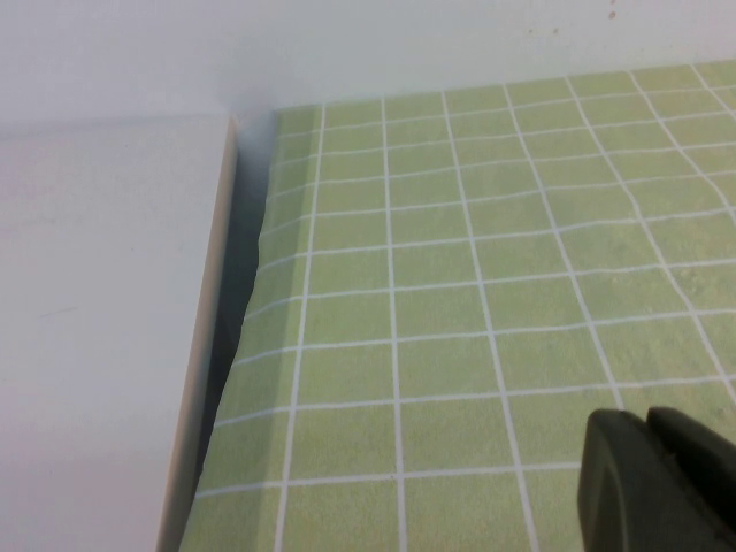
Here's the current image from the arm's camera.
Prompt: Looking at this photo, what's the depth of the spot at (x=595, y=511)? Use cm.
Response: 10.4 centimeters

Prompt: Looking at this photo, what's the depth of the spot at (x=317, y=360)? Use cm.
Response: 36.3 centimeters

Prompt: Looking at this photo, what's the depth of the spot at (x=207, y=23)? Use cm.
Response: 53.6 centimeters

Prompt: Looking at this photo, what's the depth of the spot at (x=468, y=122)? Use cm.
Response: 54.4 centimeters

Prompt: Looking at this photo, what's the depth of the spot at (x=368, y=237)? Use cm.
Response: 44.1 centimeters

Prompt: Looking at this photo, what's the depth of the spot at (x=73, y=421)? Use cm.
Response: 34.5 centimeters

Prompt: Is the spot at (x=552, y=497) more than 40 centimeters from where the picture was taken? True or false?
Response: false

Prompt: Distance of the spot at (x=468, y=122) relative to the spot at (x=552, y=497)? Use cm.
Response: 33.4 centimeters

